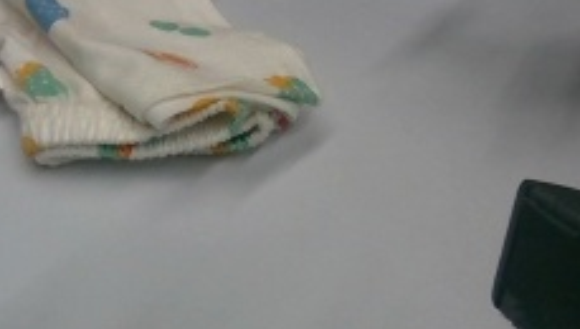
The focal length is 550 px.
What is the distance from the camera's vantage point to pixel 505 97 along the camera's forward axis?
30.6 centimetres

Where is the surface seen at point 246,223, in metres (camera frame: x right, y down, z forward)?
(-0.016, 0.022, 0.200)

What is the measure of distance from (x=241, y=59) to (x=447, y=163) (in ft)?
0.33

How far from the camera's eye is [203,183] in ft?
0.70

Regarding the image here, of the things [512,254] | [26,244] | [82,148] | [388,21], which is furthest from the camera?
[388,21]

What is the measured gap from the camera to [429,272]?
0.20 metres

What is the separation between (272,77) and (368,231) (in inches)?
2.97

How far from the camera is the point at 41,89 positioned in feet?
0.67

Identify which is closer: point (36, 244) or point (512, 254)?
point (512, 254)

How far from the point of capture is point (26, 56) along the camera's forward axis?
8.75 inches

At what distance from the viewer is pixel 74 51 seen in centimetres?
22.3

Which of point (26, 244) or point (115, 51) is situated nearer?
point (26, 244)

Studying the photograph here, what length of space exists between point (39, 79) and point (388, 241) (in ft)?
0.49

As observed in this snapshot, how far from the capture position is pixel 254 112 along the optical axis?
0.22 meters

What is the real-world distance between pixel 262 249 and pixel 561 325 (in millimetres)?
120

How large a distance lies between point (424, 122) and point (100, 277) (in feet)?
0.56

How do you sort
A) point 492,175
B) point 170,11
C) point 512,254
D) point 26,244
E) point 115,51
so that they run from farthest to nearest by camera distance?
point 170,11 → point 492,175 → point 115,51 → point 26,244 → point 512,254

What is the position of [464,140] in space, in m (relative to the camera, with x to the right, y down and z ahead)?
(0.077, -0.010, 0.268)

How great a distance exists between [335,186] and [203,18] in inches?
5.43

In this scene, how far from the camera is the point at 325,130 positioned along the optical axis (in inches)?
10.07

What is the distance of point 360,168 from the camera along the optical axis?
238 mm

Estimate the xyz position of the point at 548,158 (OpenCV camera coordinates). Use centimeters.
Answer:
(11.3, -0.2, 26.8)

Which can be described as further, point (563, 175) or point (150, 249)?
point (563, 175)
